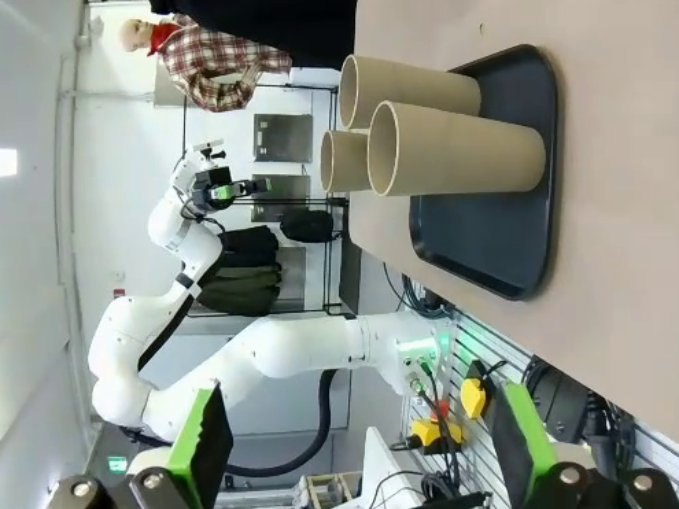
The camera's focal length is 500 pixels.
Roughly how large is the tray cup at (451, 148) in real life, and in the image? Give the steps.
Actual size ≈ 17.3 cm
Endpoints: (368, 148), (543, 148)
Apparent size = 543 - 368 = 175 px
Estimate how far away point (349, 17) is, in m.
1.775
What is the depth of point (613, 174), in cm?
36.3
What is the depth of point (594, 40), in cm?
36.8
